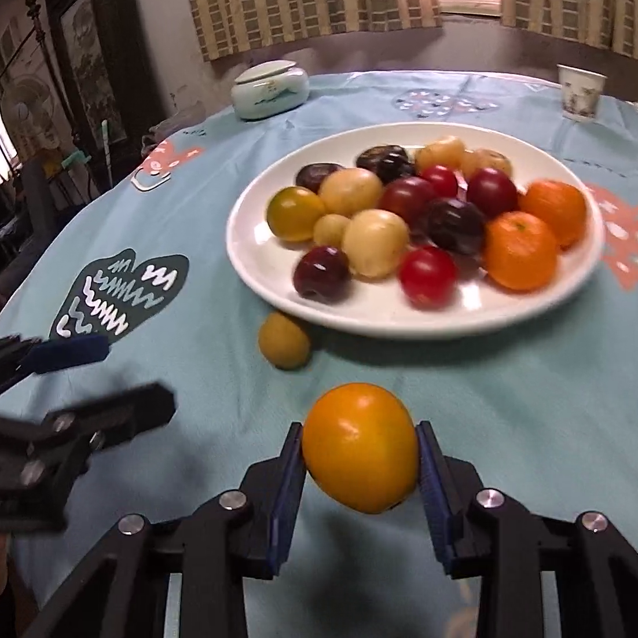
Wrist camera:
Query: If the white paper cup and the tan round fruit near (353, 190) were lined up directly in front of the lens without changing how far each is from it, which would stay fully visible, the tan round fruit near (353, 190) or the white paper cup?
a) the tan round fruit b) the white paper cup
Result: a
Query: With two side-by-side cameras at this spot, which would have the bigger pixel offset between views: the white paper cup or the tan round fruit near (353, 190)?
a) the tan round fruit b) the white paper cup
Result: a
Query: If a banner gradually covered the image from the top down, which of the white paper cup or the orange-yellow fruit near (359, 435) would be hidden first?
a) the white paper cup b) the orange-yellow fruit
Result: a
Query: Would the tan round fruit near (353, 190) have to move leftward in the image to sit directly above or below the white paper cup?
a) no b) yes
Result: a
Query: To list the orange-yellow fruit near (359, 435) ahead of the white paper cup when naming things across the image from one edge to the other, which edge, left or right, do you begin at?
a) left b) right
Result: a
